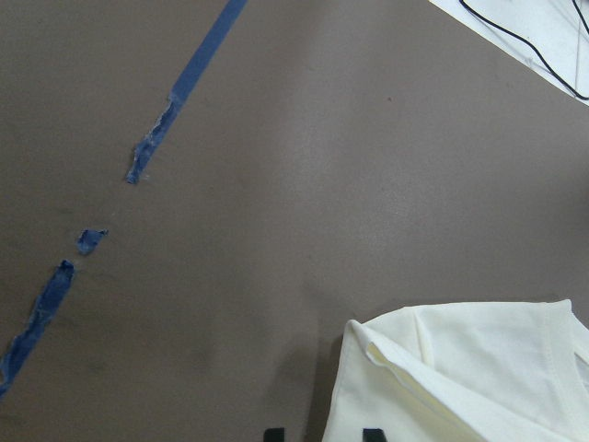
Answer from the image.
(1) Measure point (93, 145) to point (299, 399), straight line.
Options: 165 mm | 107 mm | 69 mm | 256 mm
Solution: 165 mm
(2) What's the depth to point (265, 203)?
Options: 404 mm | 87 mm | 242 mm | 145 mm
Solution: 242 mm
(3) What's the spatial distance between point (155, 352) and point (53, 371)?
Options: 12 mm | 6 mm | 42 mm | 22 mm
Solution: 42 mm
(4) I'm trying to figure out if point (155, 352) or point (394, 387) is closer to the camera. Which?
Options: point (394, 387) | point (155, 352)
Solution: point (155, 352)
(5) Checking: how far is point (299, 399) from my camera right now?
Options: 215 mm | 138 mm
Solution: 215 mm
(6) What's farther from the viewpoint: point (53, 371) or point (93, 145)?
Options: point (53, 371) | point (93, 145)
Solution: point (93, 145)
